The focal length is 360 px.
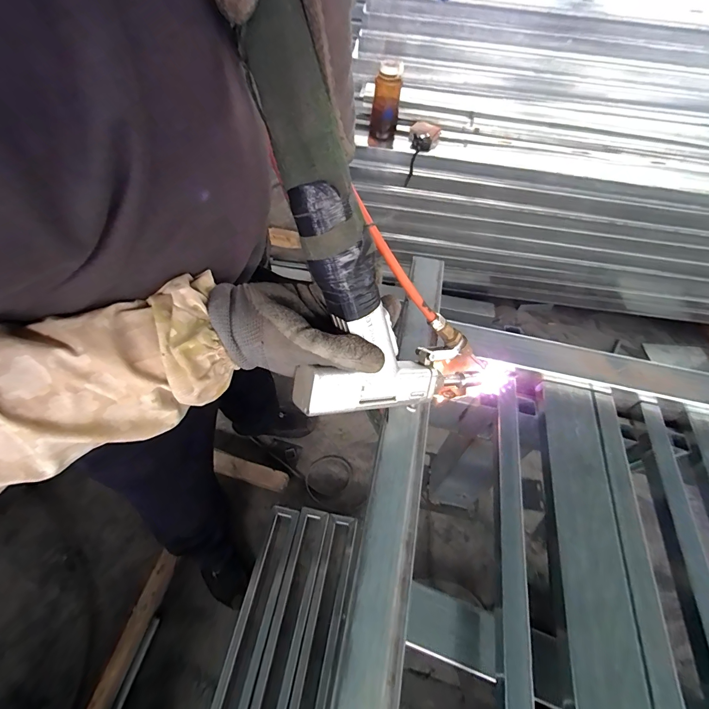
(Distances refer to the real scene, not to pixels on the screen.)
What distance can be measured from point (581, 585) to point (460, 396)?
0.202 m

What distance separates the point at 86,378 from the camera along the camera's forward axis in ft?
0.780

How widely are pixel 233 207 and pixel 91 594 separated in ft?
4.160

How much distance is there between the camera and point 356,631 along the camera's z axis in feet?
0.864

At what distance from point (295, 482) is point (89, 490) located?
2.143 ft

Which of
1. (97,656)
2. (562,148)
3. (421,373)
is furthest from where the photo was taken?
(562,148)

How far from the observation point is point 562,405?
0.397 metres

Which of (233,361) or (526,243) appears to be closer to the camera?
(233,361)

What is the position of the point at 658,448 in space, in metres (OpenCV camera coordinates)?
(0.322, 0.100, 0.384)

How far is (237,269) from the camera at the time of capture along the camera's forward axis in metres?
0.350

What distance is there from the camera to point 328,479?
1186 mm

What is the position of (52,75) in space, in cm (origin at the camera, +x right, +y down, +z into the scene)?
(-11.4, -10.5, 13.7)

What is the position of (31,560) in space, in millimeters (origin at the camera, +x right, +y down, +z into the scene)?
(-953, 609, 1070)

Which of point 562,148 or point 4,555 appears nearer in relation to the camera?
point 4,555

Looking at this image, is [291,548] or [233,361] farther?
[291,548]

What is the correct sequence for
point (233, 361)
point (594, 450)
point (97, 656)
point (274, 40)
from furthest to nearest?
point (97, 656) > point (594, 450) > point (233, 361) > point (274, 40)

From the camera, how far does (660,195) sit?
4.034ft

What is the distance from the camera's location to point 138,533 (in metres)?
1.117

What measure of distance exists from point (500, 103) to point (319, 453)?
58.88 inches

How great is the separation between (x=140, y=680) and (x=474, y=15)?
221.3 cm

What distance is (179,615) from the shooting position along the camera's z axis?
0.994m

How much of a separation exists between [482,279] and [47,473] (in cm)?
161.1

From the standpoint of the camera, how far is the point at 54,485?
1.128m
